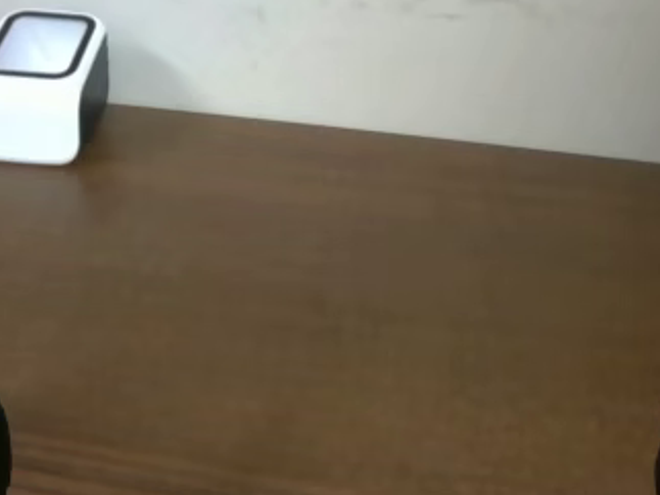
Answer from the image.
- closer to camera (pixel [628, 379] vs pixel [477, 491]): pixel [477, 491]
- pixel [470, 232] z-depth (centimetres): 49.2
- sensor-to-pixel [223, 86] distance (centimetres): 61.8
